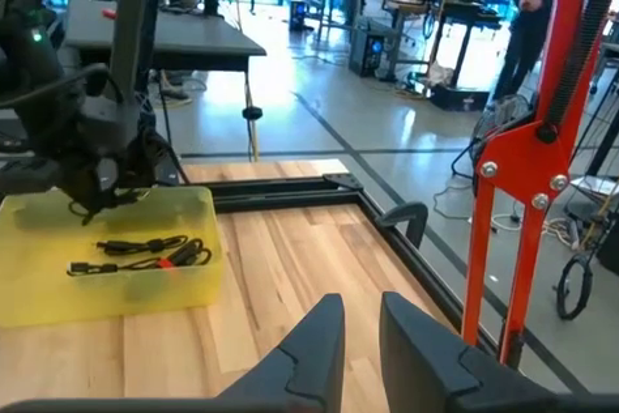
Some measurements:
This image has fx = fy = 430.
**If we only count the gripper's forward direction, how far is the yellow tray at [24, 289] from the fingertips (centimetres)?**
Looks like 27.8 centimetres.

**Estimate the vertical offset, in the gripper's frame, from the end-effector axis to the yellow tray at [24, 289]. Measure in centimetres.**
Go 14.0 centimetres down.

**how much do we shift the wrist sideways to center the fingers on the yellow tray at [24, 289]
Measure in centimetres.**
31.1 centimetres to the left, more or less.

